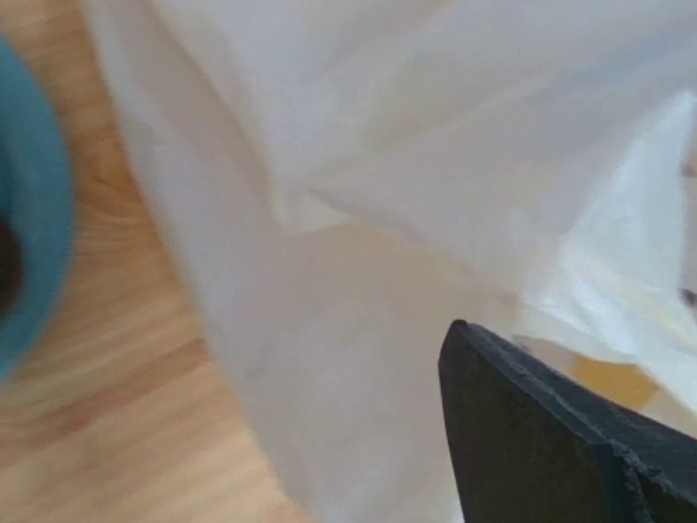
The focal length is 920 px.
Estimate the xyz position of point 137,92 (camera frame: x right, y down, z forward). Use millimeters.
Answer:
(-98, -78, 412)

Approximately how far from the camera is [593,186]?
245mm

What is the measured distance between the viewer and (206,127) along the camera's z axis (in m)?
0.384

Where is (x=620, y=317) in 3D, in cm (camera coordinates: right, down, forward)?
(6.5, 1.4, 23.9)

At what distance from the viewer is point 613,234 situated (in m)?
0.243

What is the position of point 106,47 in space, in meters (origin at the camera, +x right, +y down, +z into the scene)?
(-0.116, -0.102, 0.421)

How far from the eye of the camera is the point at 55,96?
1.443 feet

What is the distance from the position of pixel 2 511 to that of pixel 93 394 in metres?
0.068

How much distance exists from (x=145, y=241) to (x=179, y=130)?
78mm

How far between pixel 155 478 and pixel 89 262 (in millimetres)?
110

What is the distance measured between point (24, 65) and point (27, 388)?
154 mm

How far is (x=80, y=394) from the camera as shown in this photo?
429 mm

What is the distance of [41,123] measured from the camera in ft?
1.361

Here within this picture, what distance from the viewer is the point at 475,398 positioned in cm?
13.5

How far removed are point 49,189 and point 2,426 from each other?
11.3 centimetres

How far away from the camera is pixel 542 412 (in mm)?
110

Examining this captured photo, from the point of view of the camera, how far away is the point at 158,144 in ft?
1.339

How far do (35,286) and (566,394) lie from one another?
0.335 m
